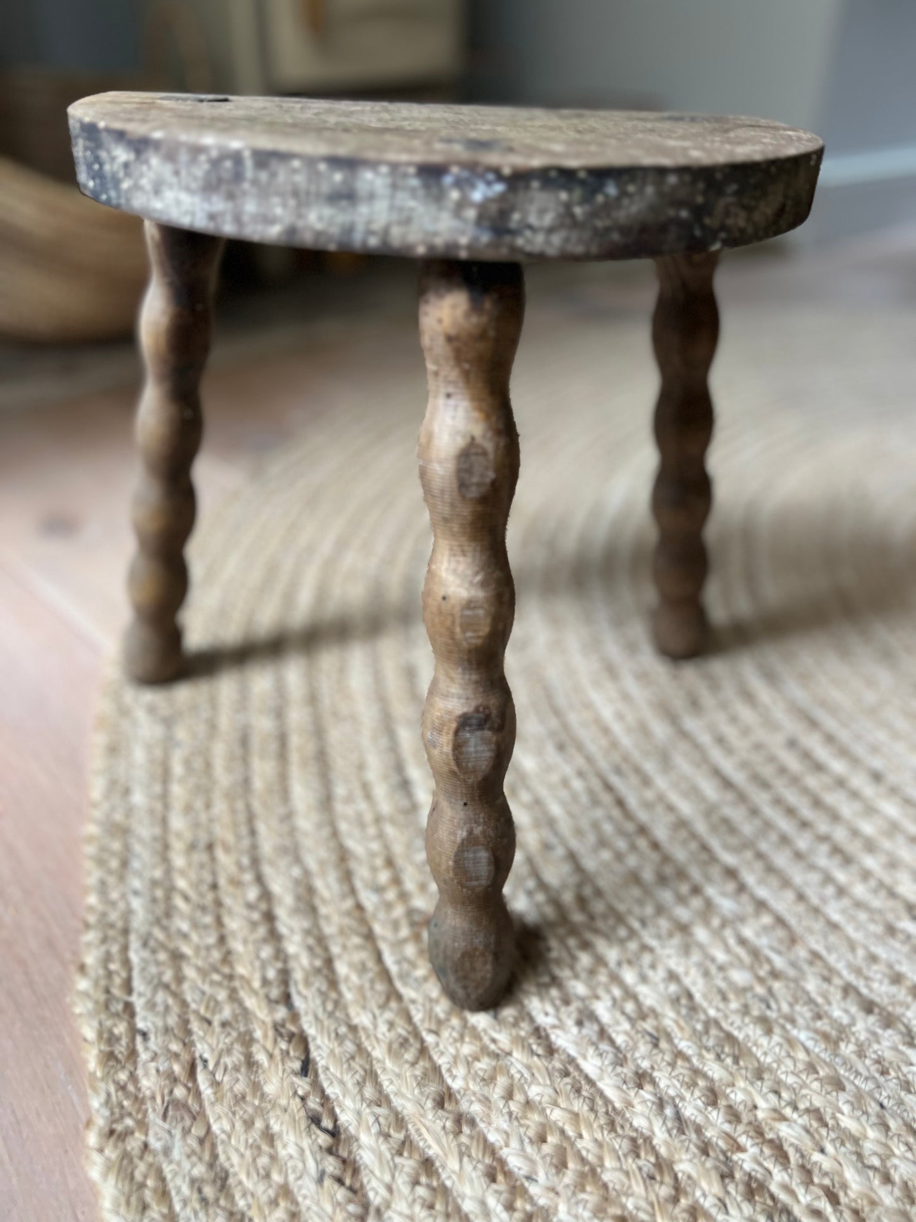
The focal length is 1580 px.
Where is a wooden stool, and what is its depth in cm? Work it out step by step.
Location: (466, 350)
Opposite edges: (412, 105), (491, 1004)
Span in the image = sqrt((491 - 412)^2 + (1004 - 105)^2) = 902 px
Actual span ≈ 24.8 cm
Distance from the camera = focal length * actual span / span in the image = 1580 * 24.8 / 902 = 43.4 cm
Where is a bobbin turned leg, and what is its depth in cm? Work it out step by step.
Location: (468, 616)
Opposite edges: (468, 267), (468, 1007)
Span in the image = 1007 - 267 = 740 px
Actual span ≈ 20.7 cm
Distance from the camera = focal length * actual span / span in the image = 1580 * 20.7 / 740 = 44.2 cm
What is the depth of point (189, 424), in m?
0.577
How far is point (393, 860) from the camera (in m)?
0.546
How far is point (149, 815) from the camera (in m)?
0.565
